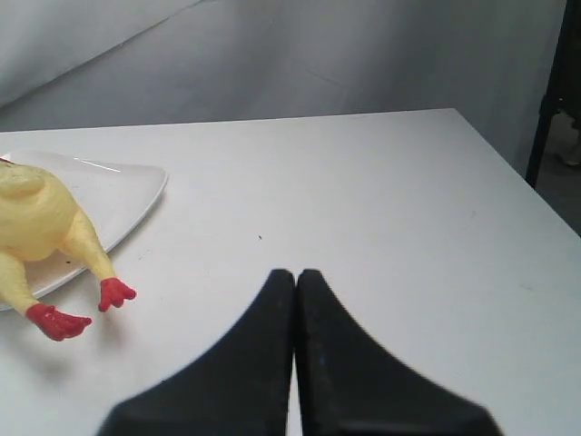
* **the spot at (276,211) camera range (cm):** 47
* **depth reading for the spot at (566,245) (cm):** 42
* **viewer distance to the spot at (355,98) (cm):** 85
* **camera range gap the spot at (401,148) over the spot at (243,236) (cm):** 15
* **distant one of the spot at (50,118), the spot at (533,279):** spot at (50,118)
